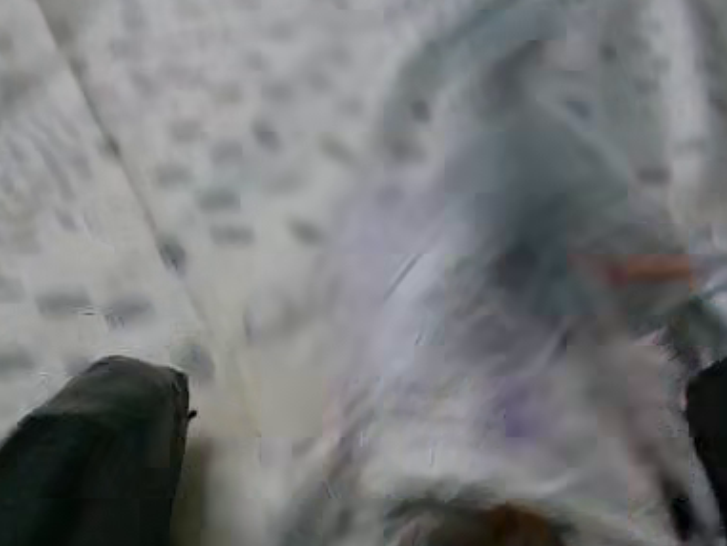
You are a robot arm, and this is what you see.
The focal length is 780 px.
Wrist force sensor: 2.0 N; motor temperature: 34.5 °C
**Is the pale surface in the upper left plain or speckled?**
Speckled

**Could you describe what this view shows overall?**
The view is very blurry, with a pale surface covered in small grey marks and a whitish, grey and faintly purple mass on the right that looks like crumpled material. Dark gripper fingers poke in at the lower left and the right edge. There are also small orange or brown patches on the right and at the bottom.

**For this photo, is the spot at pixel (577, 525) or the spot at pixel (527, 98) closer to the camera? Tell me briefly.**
The spot at pixel (577, 525).

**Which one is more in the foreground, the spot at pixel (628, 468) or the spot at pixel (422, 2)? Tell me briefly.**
The spot at pixel (628, 468) is closest.

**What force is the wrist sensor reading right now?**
2.0 N

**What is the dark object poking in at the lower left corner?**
Gripper

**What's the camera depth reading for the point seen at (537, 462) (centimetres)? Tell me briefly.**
8.5 cm, roughly.

